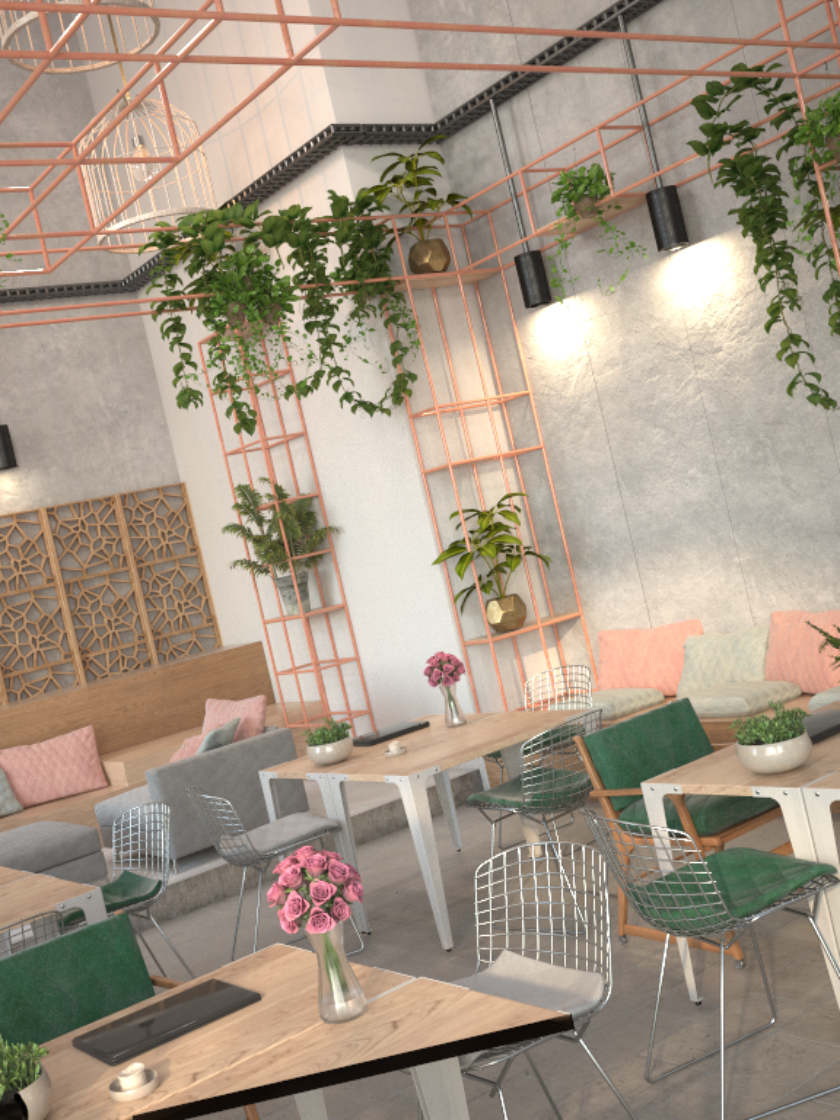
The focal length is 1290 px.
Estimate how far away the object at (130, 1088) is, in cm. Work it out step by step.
Edges: (110, 1094), (156, 1071)
True size ≈ 11.6 cm
Size in the image = sqrt((156 - 110)^2 + (1094 - 1071)^2) = 51 px
Distance = focal length * true size / size in the image = 1290 * 11.6 / 51 = 293.4 cm
